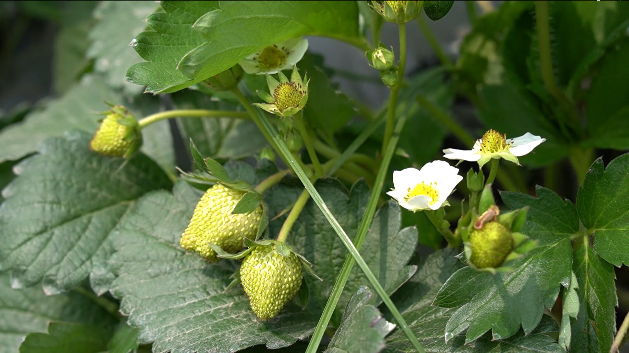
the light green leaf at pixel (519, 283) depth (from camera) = 22.6 cm
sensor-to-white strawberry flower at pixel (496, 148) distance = 22.5 cm
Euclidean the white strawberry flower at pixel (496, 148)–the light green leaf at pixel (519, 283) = 3.7 cm
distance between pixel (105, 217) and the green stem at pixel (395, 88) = 12.0 cm
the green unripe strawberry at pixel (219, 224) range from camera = 23.2 cm
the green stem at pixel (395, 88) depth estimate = 24.6 cm
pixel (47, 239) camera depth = 28.9 cm
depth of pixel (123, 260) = 26.3 cm
